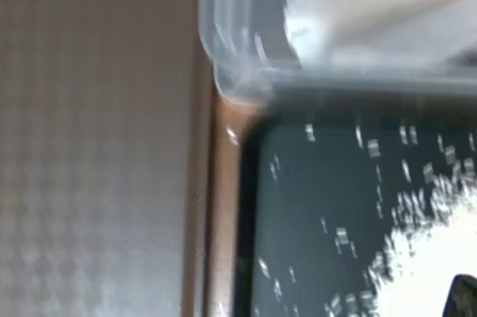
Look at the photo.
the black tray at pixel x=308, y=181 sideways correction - right by 6 cm
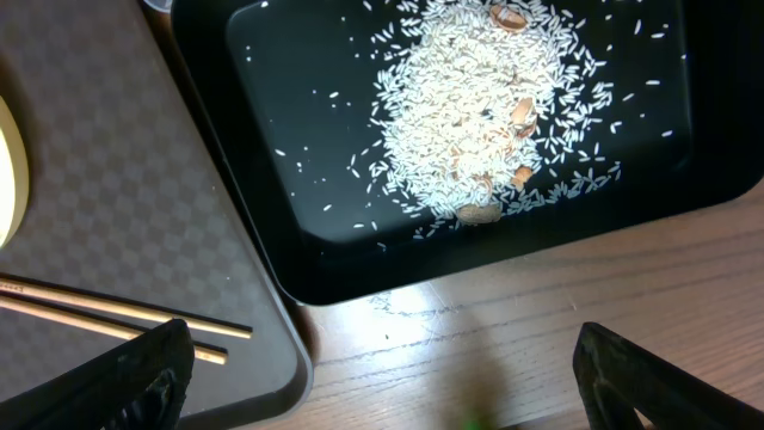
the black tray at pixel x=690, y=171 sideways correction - right by 19 cm
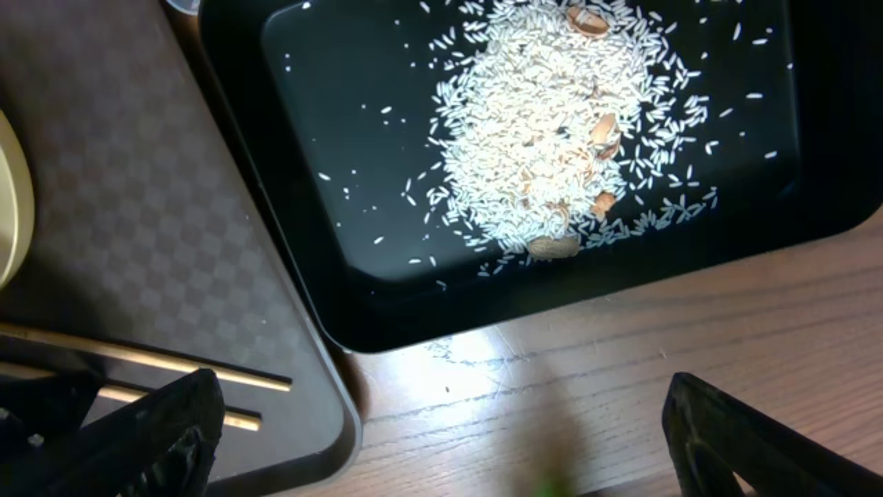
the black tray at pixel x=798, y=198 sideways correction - right by 19 cm
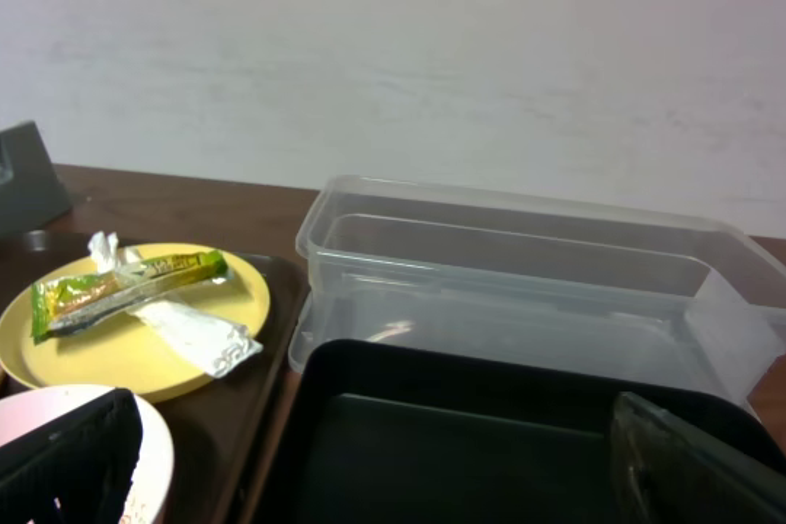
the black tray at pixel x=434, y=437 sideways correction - right by 4 cm
